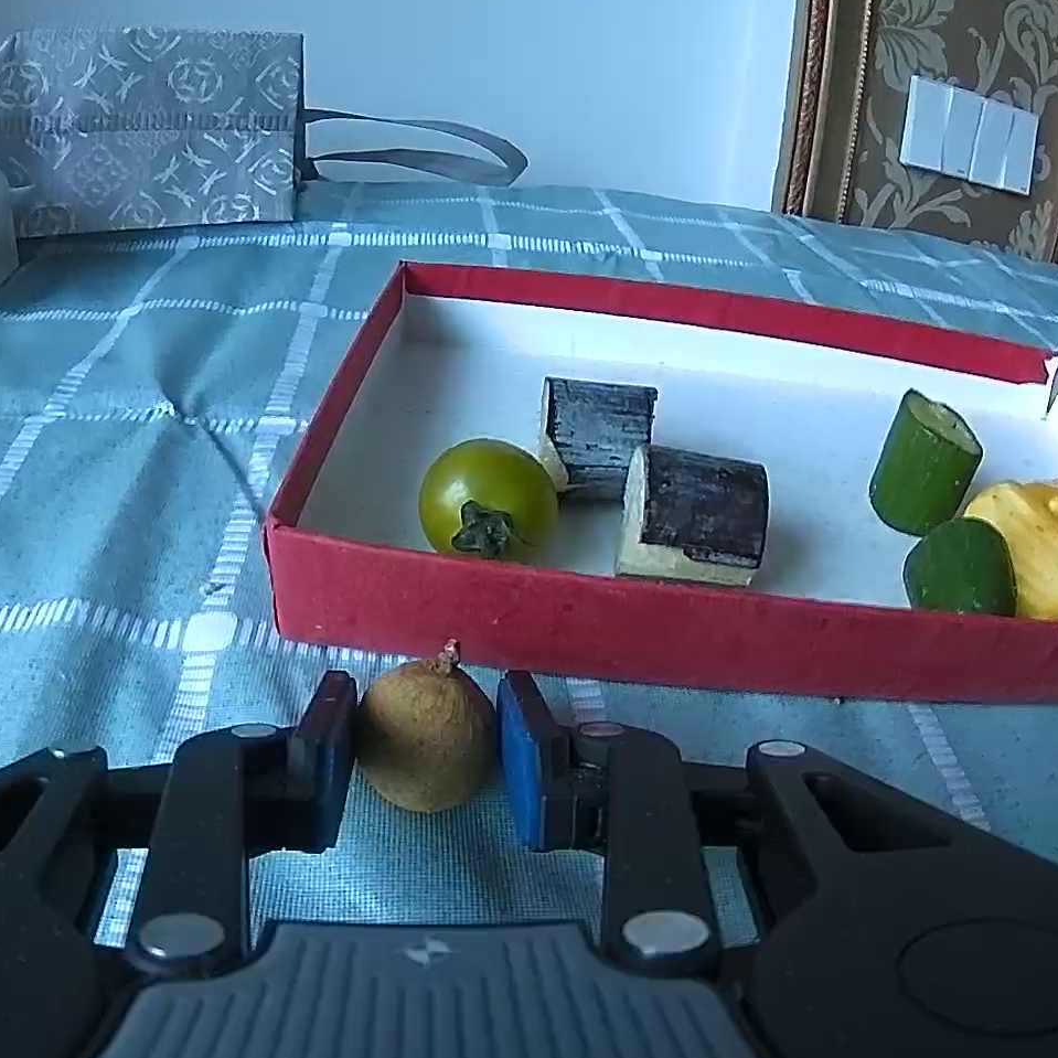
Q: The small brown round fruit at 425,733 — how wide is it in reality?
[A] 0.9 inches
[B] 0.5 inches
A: A
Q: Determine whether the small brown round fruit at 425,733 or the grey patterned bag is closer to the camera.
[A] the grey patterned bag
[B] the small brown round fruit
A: B
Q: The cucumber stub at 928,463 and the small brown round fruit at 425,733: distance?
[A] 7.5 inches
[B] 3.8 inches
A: A
